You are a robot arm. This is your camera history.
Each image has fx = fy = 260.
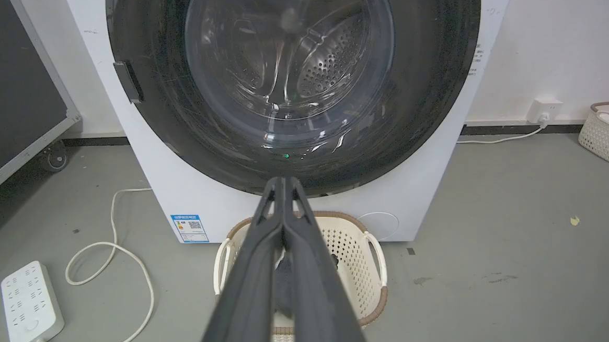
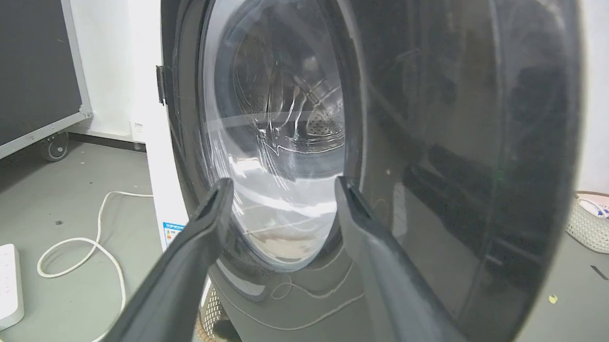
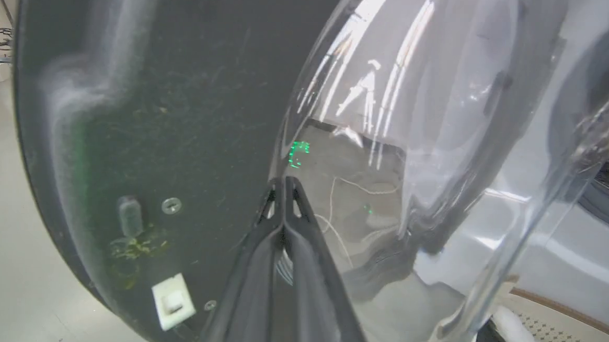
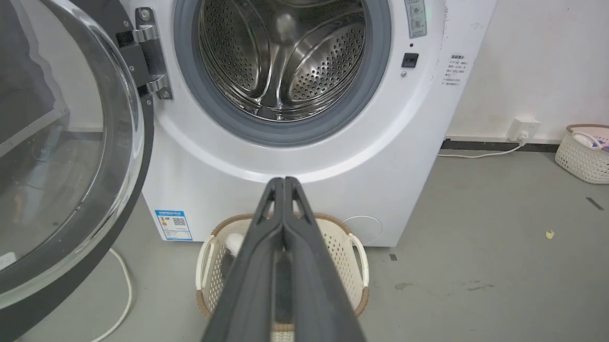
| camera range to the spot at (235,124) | 47 cm. |
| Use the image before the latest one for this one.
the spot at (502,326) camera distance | 43 cm. |
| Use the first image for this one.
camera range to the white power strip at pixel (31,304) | 52 cm. |
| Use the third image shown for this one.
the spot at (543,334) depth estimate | 45 cm. |
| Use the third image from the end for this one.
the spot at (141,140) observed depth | 106 cm. |
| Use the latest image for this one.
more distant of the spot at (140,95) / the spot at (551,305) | The spot at (551,305). |
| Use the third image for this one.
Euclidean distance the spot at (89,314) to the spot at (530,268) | 95 cm. |
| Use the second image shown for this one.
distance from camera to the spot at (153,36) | 39 cm. |
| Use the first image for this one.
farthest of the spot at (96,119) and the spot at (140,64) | The spot at (96,119). |
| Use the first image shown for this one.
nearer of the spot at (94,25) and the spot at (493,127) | The spot at (94,25). |
